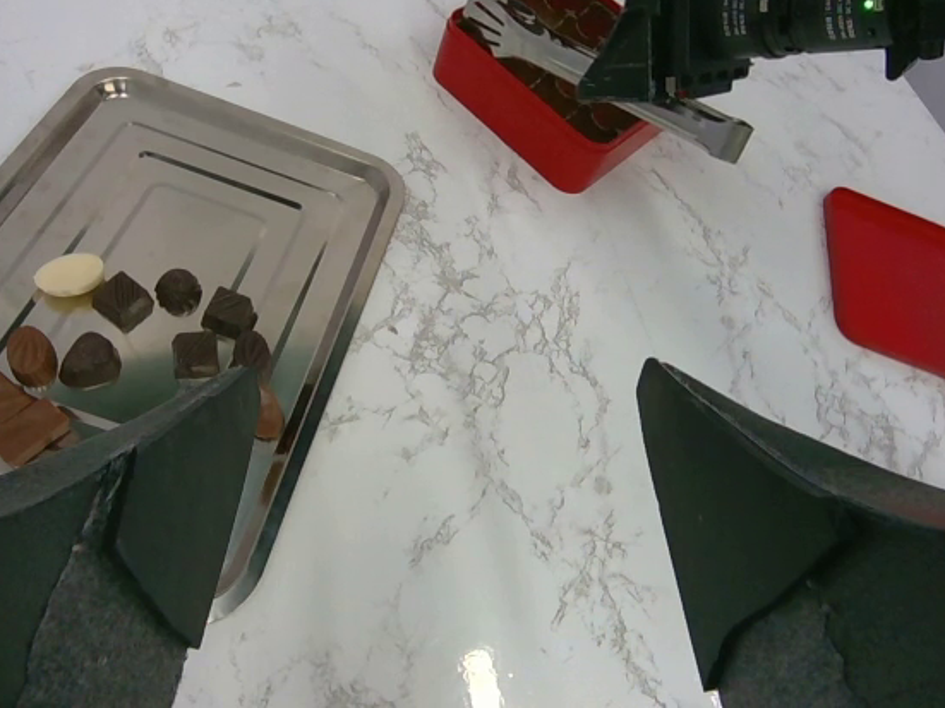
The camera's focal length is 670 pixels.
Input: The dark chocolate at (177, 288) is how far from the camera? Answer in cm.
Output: ~43.0 centimeters.
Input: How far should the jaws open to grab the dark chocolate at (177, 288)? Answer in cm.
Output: ~2.8 centimeters.
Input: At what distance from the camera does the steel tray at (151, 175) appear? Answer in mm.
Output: ~483 millimeters.
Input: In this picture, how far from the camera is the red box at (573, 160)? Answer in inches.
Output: ~21.6 inches.
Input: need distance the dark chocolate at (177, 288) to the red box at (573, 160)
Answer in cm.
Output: ~31.9 centimeters.
